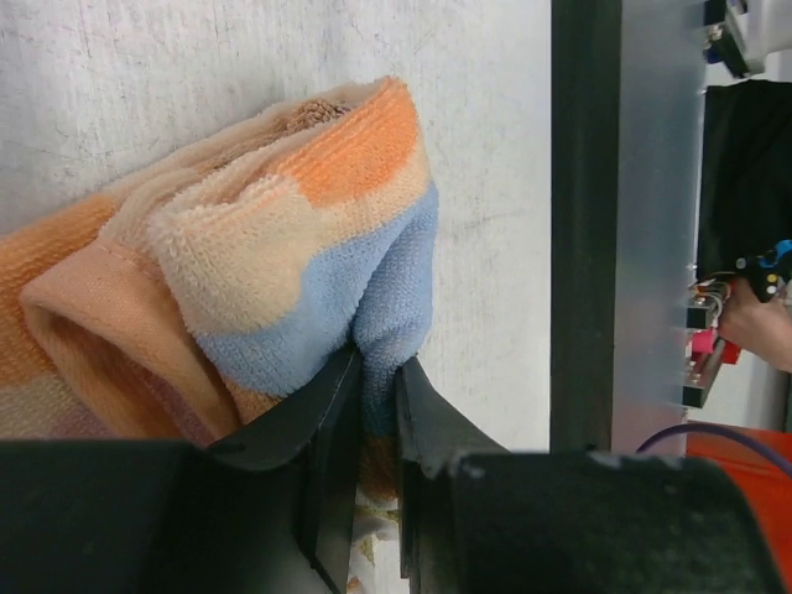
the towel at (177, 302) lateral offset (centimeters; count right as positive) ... -3.4
